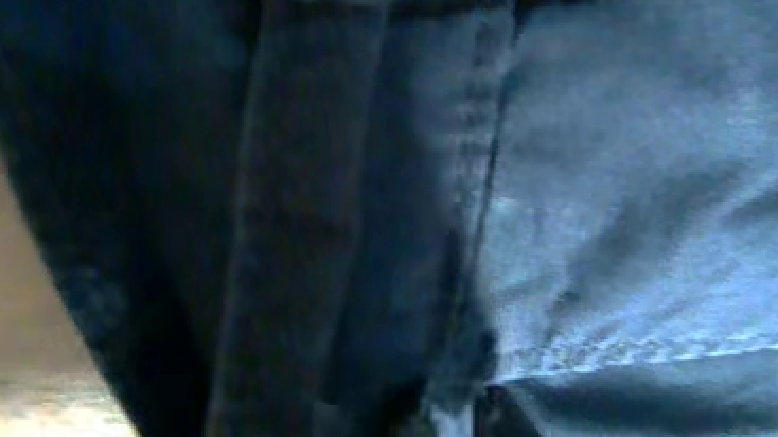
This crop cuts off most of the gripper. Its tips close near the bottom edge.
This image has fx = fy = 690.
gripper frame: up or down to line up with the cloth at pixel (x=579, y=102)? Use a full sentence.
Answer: In the end effector's frame, pointing straight at the cloth at pixel (x=579, y=102) requires the gripper to move up.
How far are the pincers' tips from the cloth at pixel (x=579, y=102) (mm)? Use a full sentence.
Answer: The gap between the jaw tips and the cloth is about 47 millimeters.
